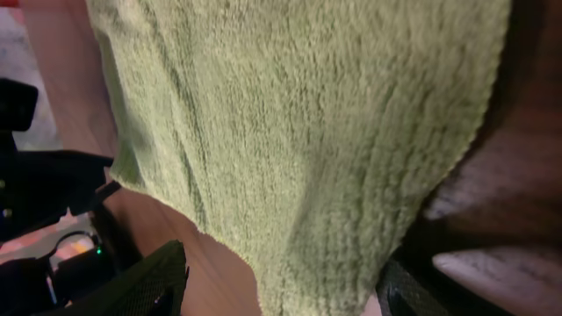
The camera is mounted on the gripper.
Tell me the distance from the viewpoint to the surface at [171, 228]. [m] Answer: It's roughly 0.257 metres from the lens.
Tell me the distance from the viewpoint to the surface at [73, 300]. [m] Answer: It's roughly 0.386 metres from the lens.
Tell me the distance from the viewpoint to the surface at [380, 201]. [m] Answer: It's roughly 0.082 metres from the lens.
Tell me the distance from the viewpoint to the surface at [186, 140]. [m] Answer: It's roughly 0.177 metres from the lens.
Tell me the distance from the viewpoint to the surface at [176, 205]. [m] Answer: It's roughly 0.215 metres from the lens.
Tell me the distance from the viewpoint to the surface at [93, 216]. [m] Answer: It's roughly 0.476 metres from the lens.
